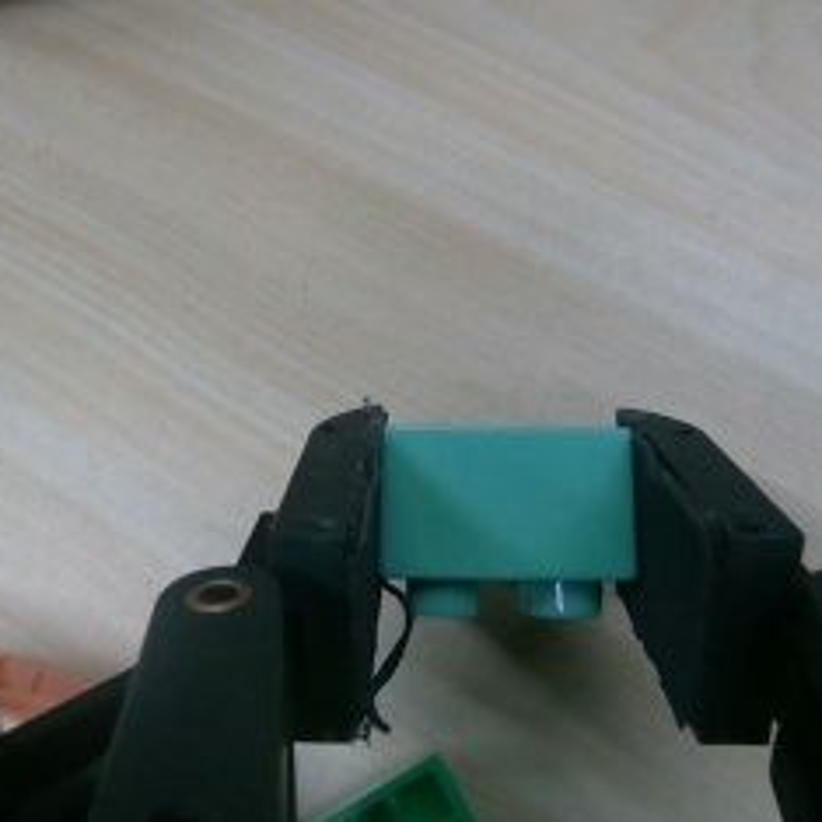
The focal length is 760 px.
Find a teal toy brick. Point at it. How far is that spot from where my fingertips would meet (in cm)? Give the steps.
Where the fingertips would meet: pixel (496, 463), depth ≈ 11.2 cm
Teal toy brick: pixel (505, 498), depth ≈ 8.8 cm
Ahead = object depth - fingertip depth = 8.8 - 11.2 = -2.4 cm
Right of the fingertips ≈ -0.1 cm
Down from the fingertips ≈ 0.3 cm
Total distance = √(ahead² + right² + down²) = √((-2.4)² + (-0.1)² + 0.3²) = 2.4 cm
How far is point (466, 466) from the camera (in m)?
0.089
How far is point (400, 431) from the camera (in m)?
0.090
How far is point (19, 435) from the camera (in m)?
0.142
